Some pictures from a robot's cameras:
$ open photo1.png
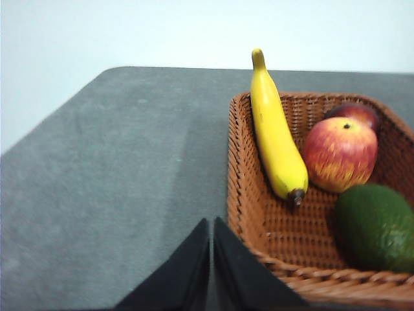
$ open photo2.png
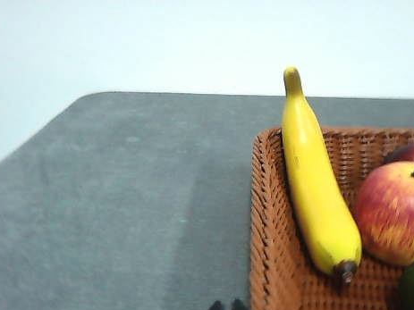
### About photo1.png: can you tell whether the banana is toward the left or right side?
Right.

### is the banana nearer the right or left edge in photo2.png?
Right.

